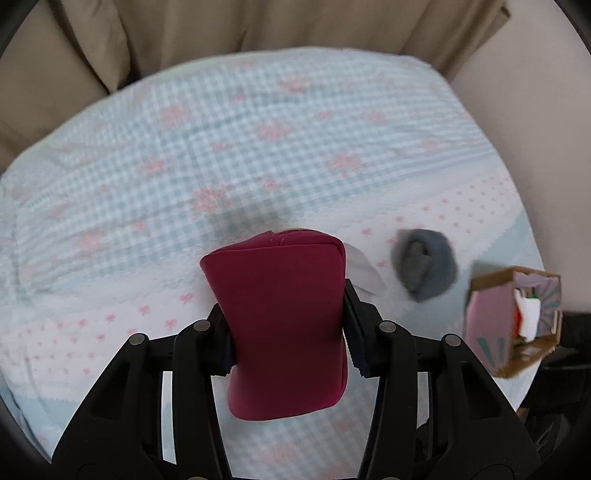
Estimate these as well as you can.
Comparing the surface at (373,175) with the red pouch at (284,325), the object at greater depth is the surface at (373,175).
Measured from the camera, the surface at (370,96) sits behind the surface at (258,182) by 8.5 centimetres.
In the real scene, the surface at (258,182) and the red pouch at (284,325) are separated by 24.8 centimetres, point to point.
